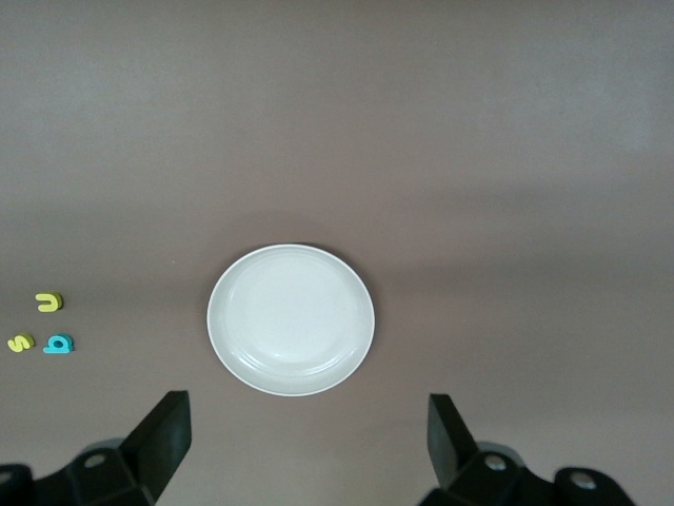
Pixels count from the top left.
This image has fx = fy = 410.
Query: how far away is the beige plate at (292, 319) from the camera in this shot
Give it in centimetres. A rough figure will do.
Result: 50 centimetres from the camera.
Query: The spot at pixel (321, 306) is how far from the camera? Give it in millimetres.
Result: That's 499 millimetres.
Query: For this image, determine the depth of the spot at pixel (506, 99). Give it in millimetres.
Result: That's 441 millimetres.
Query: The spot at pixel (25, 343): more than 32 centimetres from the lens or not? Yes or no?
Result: Yes
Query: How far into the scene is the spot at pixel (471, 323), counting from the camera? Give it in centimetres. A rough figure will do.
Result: Approximately 51 centimetres.
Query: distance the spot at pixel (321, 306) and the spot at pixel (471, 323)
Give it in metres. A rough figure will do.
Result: Around 0.19 metres, point to point.
